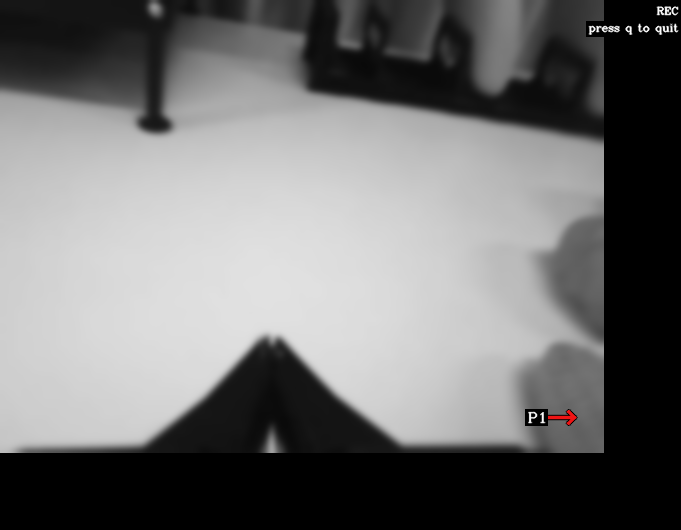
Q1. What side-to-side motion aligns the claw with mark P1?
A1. Right: 5.2 inches.

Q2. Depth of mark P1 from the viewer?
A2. Approximately 8.3 inches.

